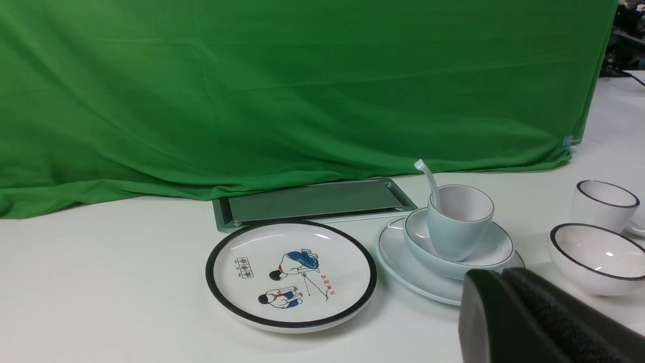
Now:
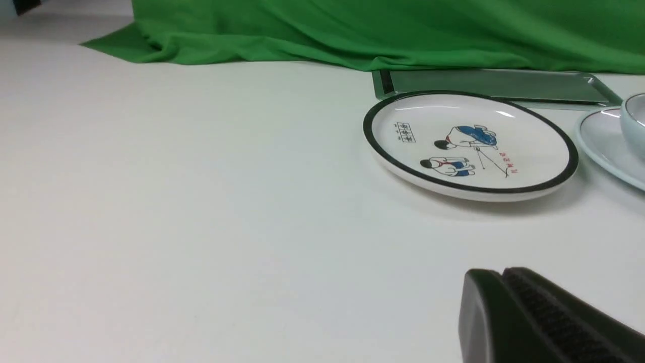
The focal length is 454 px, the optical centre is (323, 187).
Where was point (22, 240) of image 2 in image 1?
out of view
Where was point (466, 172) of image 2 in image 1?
[296, 302]
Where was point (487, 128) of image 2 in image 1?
[311, 251]
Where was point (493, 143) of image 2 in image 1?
[315, 266]
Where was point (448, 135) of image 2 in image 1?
[280, 264]
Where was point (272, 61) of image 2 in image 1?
[113, 201]
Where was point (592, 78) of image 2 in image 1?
[390, 183]
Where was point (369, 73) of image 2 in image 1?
[209, 203]
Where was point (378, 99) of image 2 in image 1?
[218, 232]
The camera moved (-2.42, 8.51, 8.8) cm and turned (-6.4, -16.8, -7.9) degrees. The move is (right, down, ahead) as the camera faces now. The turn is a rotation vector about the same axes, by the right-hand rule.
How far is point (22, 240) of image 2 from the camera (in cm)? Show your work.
Match in image 1: out of view, so can't triangulate
Depth by eye ~ 31.6 cm
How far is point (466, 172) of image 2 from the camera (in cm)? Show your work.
Match in image 1: (296, 302)
Lens distortion: small
Corrected for the turn = (296, 302) rotated by (6.4, 16.8, 7.9) degrees = (418, 255)
Disparity in y = 255 - 172 = 83 px
Pixels from centre = 255 - 187 = 68 px
Depth = (focal length * move down - pixels from centre * move ahead) / disparity = (454 * 8.51 - 68 * 8.8) / 83 = (3863.54 - 598.4) / 83 = 3265.14 / 83 = 39.3 cm
